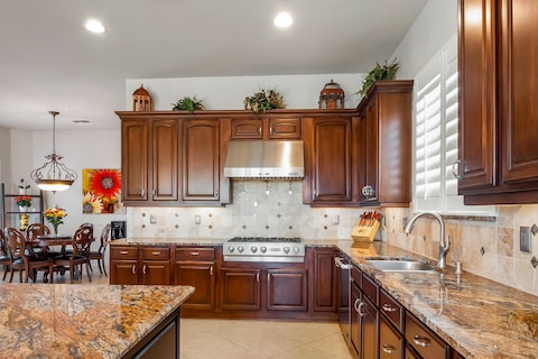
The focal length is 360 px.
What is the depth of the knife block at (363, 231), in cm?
400.0
